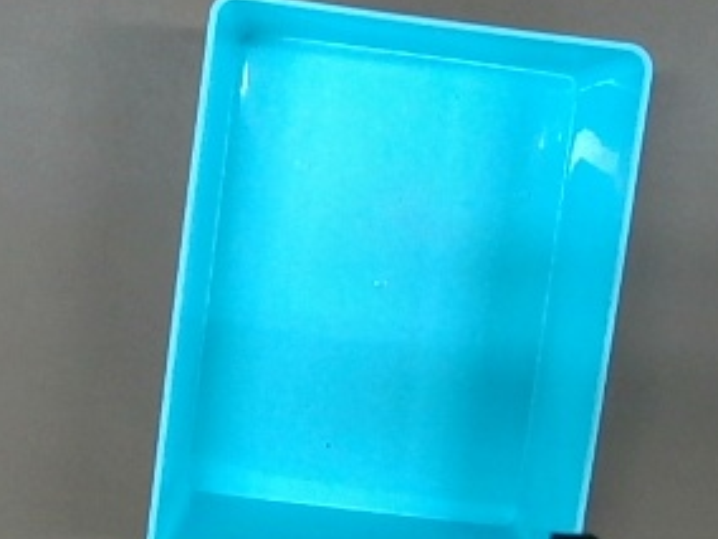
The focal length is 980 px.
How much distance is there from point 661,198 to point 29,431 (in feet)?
1.444

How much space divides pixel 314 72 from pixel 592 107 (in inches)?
6.90

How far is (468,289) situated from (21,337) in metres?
0.292

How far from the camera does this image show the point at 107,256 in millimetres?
626

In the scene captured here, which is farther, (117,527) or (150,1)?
(117,527)

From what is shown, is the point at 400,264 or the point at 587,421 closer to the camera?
the point at 587,421

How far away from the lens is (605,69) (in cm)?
58.1

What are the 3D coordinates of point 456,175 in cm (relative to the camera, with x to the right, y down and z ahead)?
(6.2, -6.1, 63.5)

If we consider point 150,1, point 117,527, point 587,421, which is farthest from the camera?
point 117,527

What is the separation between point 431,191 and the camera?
2.083 ft

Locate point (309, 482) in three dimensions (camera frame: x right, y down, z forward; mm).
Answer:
(-33, 139, 655)

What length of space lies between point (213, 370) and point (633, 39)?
346 mm

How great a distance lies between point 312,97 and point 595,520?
33.9 cm

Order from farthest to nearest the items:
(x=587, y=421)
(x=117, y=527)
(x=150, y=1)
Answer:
(x=117, y=527) → (x=150, y=1) → (x=587, y=421)

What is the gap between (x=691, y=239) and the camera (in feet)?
2.141

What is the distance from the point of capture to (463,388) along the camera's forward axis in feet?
2.144

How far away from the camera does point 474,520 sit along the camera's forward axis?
2.183ft

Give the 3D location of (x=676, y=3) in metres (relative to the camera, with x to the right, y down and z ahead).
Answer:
(0.205, -0.172, 0.632)

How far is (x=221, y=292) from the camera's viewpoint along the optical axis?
634 mm

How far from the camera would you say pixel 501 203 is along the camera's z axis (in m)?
0.640

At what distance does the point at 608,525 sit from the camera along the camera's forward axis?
0.673 m

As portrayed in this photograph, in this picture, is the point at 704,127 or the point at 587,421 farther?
the point at 704,127

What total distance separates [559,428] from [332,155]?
0.723 feet
